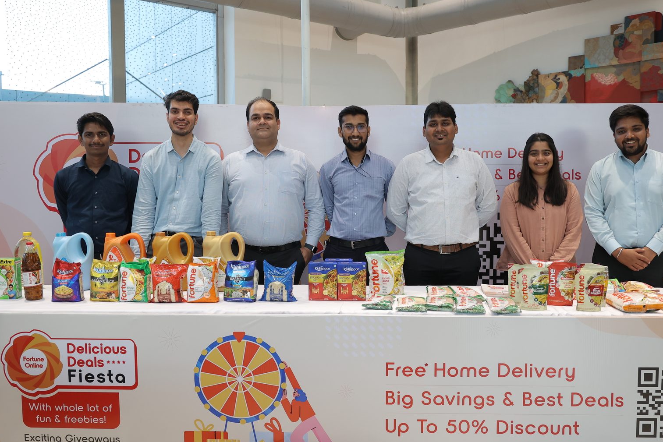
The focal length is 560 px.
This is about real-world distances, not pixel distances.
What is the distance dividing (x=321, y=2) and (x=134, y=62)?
8.48 ft

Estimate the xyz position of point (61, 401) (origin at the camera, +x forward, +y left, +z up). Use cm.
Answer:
(236, 110, -74)

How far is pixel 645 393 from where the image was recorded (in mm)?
2115

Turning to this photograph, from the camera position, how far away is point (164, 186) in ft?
10.7

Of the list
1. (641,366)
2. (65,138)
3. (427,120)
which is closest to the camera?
(641,366)

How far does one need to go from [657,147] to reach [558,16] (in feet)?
15.9

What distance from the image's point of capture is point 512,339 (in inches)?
84.6

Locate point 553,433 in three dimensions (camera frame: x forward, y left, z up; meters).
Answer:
(2.16, -0.86, -0.83)

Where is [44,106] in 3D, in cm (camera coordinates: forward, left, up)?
(394, 197, 79)

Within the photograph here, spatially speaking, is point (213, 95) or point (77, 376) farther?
point (213, 95)

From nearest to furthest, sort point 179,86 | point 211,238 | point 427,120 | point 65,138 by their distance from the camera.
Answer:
point 211,238 < point 427,120 < point 65,138 < point 179,86

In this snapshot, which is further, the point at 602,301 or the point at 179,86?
the point at 179,86

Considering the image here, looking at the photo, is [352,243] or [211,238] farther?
[352,243]

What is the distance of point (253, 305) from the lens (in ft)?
7.74

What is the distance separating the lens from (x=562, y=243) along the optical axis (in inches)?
122

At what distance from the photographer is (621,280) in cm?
302

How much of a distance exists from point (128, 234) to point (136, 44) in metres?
5.70

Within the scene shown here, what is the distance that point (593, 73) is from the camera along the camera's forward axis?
7429mm

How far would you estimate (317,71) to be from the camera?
28.9 ft

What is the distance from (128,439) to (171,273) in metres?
0.69

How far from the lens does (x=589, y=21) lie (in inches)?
295

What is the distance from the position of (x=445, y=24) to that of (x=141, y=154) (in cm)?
575

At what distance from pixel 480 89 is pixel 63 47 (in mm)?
5888
